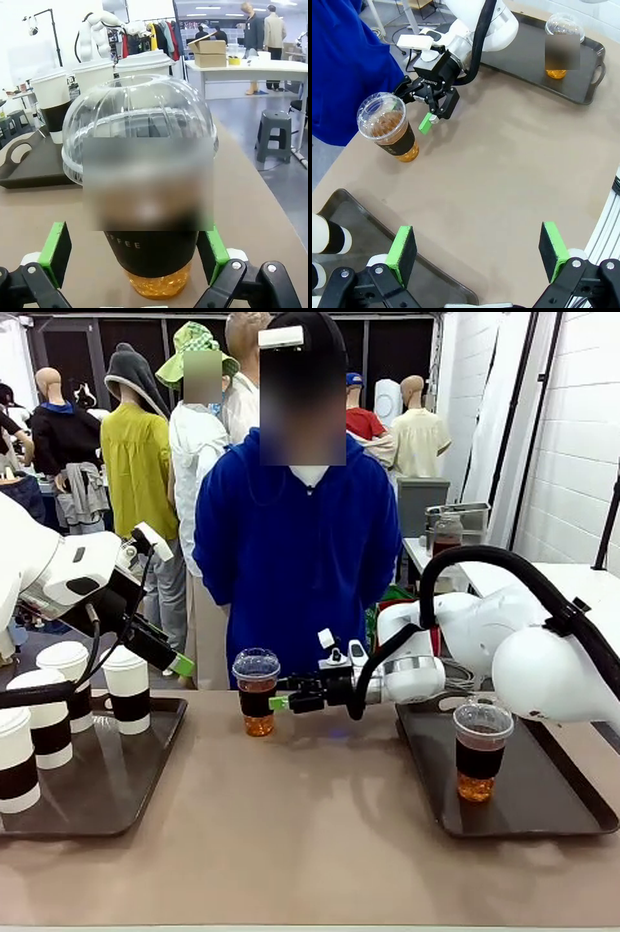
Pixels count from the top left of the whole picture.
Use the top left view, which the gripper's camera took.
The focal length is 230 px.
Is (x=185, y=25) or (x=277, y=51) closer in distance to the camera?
(x=277, y=51)

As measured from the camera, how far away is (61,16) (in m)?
2.212

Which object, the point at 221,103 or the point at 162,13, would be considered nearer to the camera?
the point at 221,103

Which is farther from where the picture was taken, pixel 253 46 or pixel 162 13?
pixel 162 13

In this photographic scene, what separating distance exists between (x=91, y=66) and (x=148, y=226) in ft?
1.303

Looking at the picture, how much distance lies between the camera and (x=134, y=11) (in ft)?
13.921

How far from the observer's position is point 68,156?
115 mm

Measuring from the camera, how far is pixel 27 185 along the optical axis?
0.366 m

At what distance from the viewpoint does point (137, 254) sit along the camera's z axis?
0.136 m

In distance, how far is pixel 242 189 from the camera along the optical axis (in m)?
0.310

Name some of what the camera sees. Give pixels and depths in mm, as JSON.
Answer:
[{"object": "cup", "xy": [142, 116], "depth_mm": 106}]

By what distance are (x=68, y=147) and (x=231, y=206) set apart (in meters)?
0.233

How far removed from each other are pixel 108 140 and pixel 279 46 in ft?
16.068

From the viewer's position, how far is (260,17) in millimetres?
3580

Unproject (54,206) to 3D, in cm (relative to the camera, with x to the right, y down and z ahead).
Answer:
(-14.7, 7.9, 31.9)

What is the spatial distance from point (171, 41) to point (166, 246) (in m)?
3.741

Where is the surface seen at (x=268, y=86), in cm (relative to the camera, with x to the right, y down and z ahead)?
(245.4, -142.8, 442.1)

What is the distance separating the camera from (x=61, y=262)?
10.7 cm
